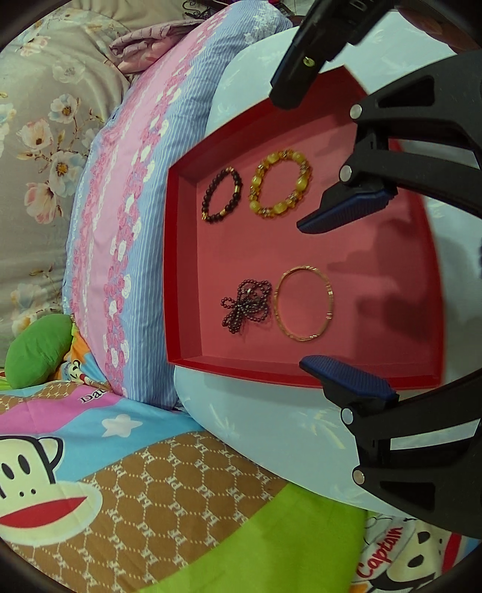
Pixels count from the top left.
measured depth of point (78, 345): 514 mm.
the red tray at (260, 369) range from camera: 177 mm.
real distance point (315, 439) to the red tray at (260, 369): 86 mm.
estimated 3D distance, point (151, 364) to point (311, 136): 365 mm.
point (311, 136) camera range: 174 mm.
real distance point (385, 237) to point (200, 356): 223 mm.
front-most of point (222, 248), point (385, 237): Point (385, 237).
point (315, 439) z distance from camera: 166 mm.
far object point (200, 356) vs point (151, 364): Point (151, 364).
